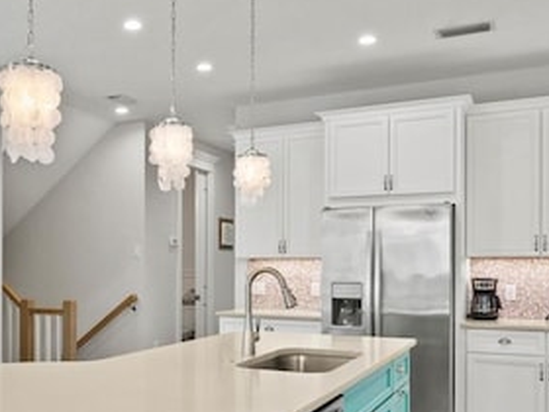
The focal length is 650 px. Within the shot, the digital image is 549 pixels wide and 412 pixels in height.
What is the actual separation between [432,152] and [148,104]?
8.39ft

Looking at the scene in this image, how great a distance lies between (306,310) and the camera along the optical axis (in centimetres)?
554

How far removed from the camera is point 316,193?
544 cm

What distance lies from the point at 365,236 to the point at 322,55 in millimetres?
1311

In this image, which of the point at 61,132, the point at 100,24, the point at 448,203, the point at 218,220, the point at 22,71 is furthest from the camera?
the point at 218,220

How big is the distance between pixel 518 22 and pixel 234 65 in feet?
6.05

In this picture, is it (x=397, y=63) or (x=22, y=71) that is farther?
(x=397, y=63)

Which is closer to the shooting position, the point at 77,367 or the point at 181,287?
the point at 77,367

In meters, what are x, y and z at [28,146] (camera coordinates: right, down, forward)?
(-0.87, -0.21, 2.22)

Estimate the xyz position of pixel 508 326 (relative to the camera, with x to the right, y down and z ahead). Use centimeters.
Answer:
(155, 82, 457)

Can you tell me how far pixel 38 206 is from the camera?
22.5 ft

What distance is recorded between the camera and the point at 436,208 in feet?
15.4

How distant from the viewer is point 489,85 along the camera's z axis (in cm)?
526

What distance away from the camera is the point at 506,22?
4175mm

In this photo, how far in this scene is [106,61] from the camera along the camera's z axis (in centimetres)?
465

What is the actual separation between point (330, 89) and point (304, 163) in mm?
648

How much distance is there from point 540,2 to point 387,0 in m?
0.83

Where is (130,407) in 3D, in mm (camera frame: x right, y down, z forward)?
(-401, 559, 1730)

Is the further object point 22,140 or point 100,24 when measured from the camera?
point 100,24

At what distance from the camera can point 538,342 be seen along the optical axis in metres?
4.51

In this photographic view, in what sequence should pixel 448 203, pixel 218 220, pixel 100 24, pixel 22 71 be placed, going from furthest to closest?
pixel 218 220
pixel 448 203
pixel 100 24
pixel 22 71

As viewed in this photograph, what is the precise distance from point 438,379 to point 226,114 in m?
3.20

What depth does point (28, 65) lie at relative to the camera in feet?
7.28
